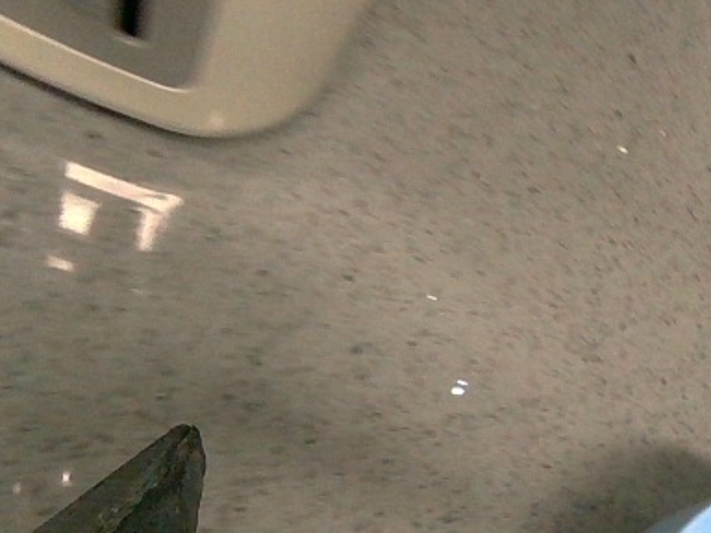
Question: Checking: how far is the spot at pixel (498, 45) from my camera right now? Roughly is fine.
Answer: 32 cm

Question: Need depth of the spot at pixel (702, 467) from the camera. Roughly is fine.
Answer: 28 cm

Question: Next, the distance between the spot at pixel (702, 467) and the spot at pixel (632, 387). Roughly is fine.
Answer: 5 cm

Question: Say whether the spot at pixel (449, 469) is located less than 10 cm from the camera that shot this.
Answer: No

